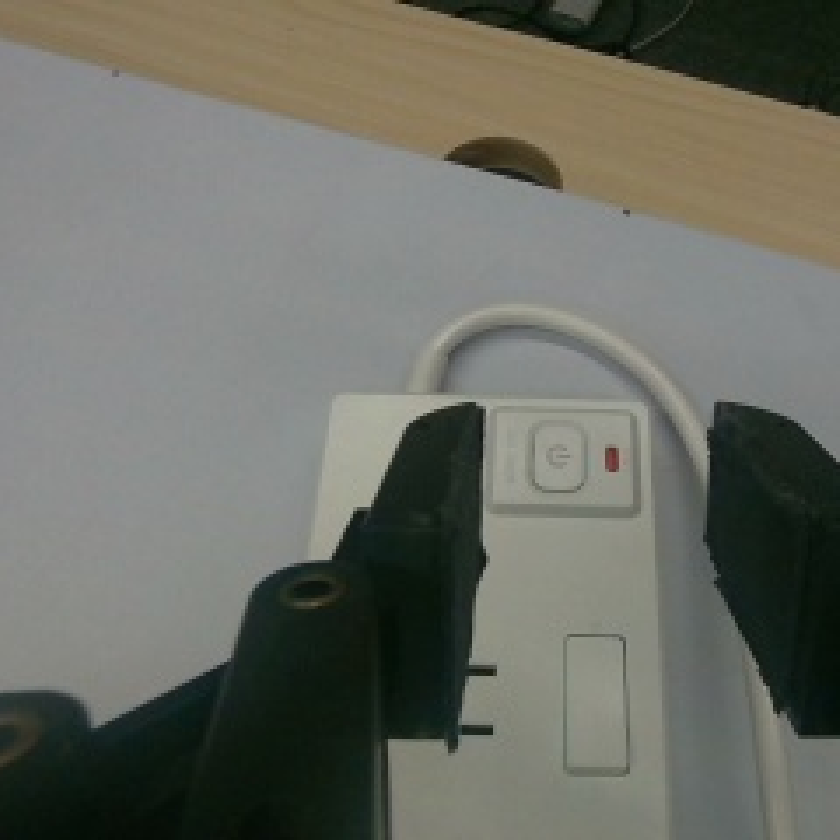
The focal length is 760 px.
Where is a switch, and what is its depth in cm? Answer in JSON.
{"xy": [561, 460], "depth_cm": 19.1}
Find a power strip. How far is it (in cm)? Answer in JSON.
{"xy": [561, 701], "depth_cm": 16.9}
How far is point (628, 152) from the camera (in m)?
0.301
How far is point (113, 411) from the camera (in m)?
0.224
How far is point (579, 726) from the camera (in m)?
0.166
